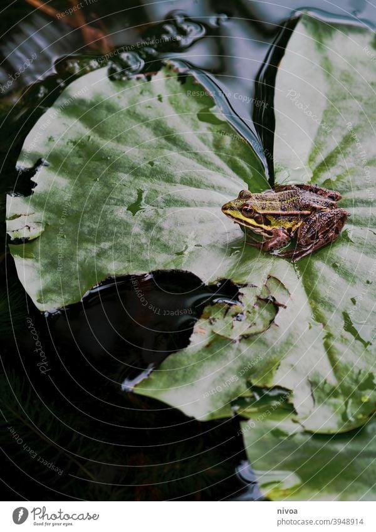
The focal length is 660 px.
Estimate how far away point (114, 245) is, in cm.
23.5
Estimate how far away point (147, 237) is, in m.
0.23
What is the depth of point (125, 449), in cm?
22.5
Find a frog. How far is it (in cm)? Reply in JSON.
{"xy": [288, 217], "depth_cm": 23.3}
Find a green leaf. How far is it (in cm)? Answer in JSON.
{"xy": [129, 187], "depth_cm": 24.0}
